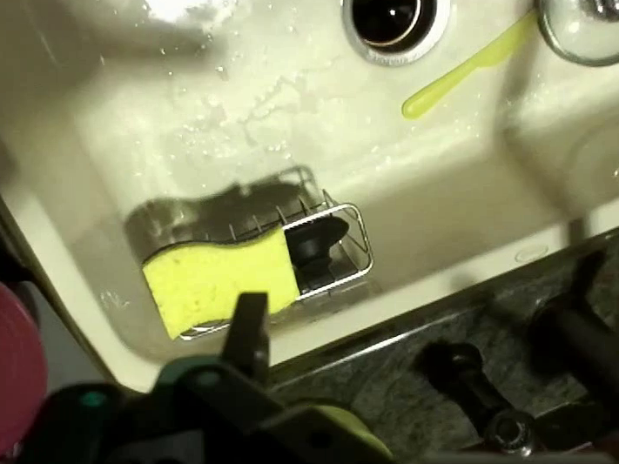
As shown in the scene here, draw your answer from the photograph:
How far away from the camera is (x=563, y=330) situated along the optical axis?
1.677 ft

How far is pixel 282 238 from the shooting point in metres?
0.518

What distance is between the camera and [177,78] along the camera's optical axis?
61.5 centimetres

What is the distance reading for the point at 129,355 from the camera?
0.509 metres

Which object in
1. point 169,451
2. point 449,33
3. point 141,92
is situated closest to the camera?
point 169,451

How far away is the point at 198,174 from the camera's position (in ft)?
2.139

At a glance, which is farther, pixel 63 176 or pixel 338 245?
pixel 338 245

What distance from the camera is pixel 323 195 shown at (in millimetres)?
689

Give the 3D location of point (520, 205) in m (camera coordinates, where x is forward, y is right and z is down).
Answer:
(0.607, 0.201, -0.026)

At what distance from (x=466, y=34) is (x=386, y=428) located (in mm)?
403

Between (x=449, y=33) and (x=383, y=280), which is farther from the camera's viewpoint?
(x=449, y=33)

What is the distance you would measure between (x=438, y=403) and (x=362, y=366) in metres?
0.086

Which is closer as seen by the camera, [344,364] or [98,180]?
[344,364]

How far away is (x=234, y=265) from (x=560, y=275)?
0.269 metres

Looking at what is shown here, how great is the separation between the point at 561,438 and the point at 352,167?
0.333 metres

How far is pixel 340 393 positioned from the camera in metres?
0.523

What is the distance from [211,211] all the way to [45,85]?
0.200 m

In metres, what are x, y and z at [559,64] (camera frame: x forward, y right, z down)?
(0.688, 0.268, -0.179)

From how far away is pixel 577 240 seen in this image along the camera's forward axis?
1.791 feet

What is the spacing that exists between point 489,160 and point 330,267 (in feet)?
0.756

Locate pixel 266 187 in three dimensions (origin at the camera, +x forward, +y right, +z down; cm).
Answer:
(67.3, -4.5, -4.7)

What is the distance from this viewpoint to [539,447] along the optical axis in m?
0.406

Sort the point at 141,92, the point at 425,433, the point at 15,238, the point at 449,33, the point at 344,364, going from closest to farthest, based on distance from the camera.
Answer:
the point at 15,238, the point at 344,364, the point at 425,433, the point at 141,92, the point at 449,33
